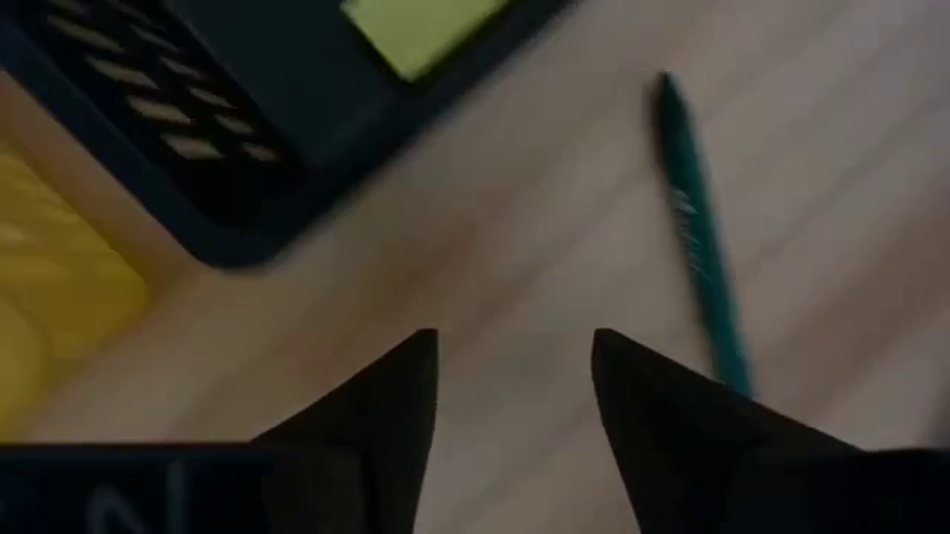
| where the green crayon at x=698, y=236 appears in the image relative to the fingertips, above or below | Above |
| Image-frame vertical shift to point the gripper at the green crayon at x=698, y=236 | Up |
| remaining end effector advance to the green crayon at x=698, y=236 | 23 millimetres |
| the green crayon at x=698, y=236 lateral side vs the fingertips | Right |
